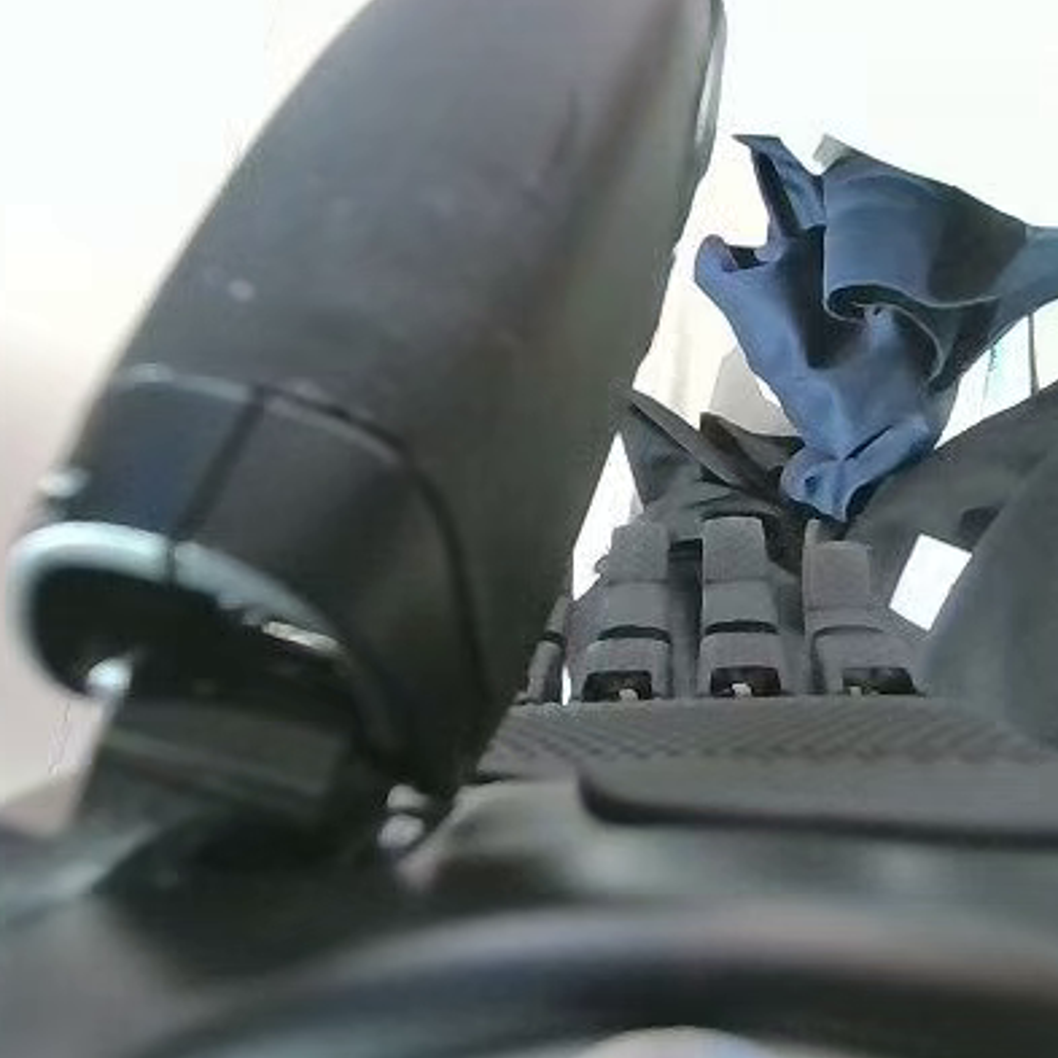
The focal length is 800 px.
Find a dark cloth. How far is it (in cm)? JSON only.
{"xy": [884, 284], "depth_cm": 33.7}
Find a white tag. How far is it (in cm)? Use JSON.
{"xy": [938, 561], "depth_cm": 30.9}
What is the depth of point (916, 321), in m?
0.355
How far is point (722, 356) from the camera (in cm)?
55.6
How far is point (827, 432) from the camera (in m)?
0.387
